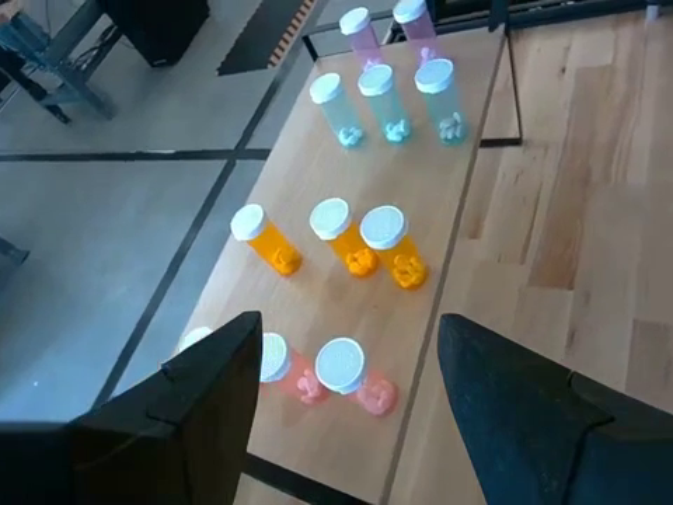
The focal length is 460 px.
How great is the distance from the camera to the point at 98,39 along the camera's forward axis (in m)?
3.312

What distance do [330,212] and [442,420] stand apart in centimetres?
22.3

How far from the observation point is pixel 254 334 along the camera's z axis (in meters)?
0.091

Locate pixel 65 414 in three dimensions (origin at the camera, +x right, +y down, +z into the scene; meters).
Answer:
(-1.130, 0.674, 1.821)

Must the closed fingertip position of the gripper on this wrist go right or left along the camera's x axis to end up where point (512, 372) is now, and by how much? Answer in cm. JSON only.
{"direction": "right", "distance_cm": 2.4}

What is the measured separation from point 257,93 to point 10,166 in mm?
2409

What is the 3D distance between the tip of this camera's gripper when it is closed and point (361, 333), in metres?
0.193

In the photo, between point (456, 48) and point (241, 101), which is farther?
point (241, 101)

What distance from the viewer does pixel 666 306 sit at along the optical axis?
37.1 cm

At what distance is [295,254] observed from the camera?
35.0 centimetres

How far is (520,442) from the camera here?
7.5cm

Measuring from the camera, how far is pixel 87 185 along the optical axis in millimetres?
2803

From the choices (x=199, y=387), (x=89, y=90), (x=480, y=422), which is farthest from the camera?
(x=89, y=90)

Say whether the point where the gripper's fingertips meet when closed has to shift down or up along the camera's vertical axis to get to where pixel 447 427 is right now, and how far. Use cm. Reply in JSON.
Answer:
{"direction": "down", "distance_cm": 12.9}

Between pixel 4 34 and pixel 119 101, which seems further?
pixel 119 101

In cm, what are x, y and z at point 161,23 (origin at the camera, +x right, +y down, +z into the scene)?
(-120.6, -158.3, 307.3)

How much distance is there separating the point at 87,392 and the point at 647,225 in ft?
6.684

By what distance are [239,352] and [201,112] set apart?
2857 millimetres

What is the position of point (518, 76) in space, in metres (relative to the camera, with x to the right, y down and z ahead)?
(0.225, -0.219, 0.574)

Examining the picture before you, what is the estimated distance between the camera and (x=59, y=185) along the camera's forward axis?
2.975 m

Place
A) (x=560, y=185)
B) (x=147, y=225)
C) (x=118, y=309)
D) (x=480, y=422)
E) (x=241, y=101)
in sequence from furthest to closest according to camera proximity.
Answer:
1. (x=241, y=101)
2. (x=147, y=225)
3. (x=118, y=309)
4. (x=560, y=185)
5. (x=480, y=422)

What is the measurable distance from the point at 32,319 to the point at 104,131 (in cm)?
147.6

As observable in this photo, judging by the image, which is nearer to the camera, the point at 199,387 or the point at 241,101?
the point at 199,387

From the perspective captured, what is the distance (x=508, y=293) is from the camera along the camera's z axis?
43.1cm

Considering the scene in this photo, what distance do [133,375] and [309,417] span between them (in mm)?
1743

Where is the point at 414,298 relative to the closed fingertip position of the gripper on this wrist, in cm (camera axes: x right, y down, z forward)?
(4.5, 1.0, 18.8)

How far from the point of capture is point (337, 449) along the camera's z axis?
0.872 feet
